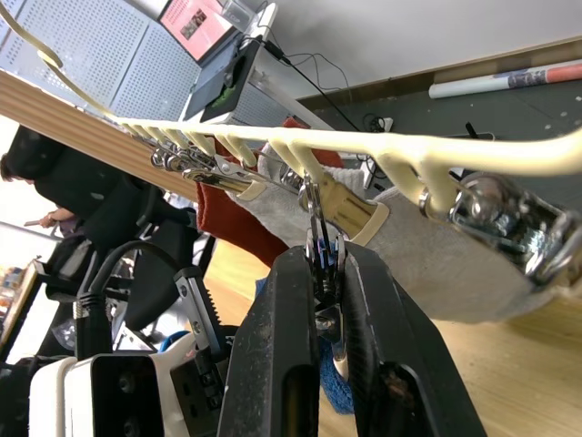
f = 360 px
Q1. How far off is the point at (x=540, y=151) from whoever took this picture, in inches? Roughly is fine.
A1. It's roughly 3 in from the lens.

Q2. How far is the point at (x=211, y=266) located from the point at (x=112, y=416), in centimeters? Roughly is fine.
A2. Approximately 55 cm.

